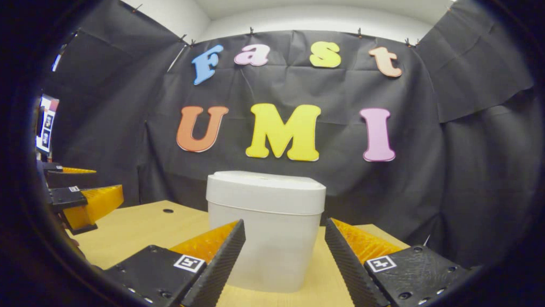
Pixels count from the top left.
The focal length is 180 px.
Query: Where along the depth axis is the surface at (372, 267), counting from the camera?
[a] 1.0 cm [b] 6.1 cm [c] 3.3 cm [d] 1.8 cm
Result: [b] 6.1 cm
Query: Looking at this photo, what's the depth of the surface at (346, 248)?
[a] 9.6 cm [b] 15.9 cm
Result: [a] 9.6 cm
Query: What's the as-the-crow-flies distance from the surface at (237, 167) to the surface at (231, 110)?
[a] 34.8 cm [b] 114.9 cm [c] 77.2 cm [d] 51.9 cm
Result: [a] 34.8 cm
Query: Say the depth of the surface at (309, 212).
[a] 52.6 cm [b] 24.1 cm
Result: [b] 24.1 cm
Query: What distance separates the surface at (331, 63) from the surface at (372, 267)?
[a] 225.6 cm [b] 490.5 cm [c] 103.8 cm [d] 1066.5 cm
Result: [c] 103.8 cm
